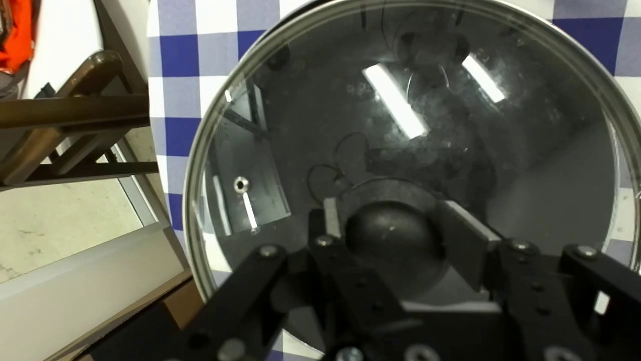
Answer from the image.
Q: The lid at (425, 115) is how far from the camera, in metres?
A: It's roughly 0.196 m from the lens.
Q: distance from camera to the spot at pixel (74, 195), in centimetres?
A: Close to 135.6 cm.
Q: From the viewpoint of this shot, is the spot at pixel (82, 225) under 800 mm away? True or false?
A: false
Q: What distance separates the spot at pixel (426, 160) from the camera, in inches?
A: Maybe 7.8 in.
